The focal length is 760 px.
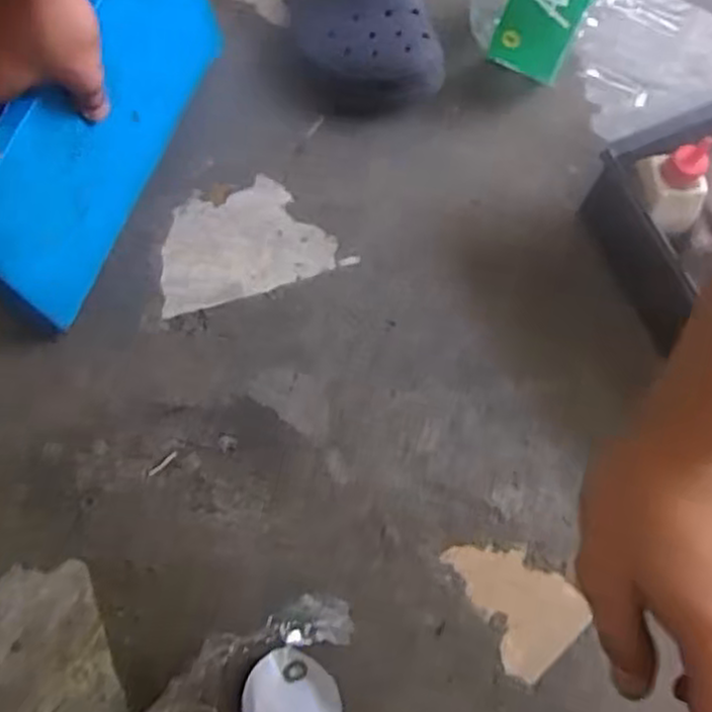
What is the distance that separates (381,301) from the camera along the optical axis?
61.5cm

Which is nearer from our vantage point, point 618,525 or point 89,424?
point 618,525

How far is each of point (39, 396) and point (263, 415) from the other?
0.570 feet

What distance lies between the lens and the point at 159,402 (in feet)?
1.936

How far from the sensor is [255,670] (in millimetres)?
532

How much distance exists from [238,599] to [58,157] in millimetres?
338

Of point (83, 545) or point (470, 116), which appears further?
point (470, 116)

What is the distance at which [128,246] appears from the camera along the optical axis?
2.034ft

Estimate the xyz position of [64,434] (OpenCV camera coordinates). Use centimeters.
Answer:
(-22.4, 6.0, 57.7)

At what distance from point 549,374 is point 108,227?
36.4 cm

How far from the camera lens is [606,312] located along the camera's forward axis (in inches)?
23.90

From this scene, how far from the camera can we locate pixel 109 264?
61.2cm

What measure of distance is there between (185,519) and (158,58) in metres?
0.357

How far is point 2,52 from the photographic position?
43.2 cm

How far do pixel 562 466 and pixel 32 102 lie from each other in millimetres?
453

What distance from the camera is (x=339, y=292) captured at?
0.616 meters

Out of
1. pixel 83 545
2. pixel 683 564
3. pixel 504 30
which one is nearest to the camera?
pixel 683 564

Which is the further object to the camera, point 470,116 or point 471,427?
point 470,116

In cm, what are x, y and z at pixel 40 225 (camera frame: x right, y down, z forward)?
(-22.3, -9.3, 52.5)

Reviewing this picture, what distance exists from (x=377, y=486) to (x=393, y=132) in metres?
0.299

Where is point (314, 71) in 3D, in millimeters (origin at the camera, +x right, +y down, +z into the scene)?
(-37, -252, 664)

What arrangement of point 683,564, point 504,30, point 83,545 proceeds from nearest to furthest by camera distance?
1. point 683,564
2. point 83,545
3. point 504,30

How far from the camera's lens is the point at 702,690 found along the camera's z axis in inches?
12.63
